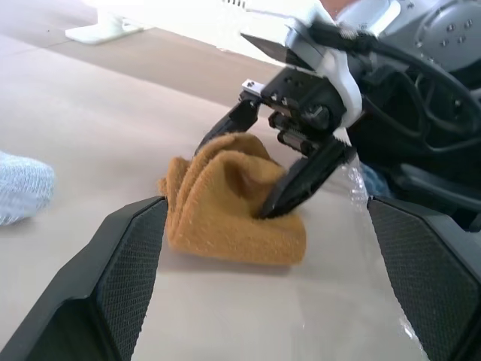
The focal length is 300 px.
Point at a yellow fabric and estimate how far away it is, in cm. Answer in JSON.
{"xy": [216, 192], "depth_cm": 16.4}
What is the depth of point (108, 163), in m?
0.209
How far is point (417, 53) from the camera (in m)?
0.210
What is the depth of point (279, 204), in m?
0.176
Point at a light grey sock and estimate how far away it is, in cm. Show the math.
Location: (27, 180)
Opposite edges: (27, 158), (27, 216)
Size in pixels = 216 - 158 = 58 px
Real size ≈ 3.1 cm
Distance = focal length * real size / size in pixels = 300 * 3.1 / 58 = 16.0 cm
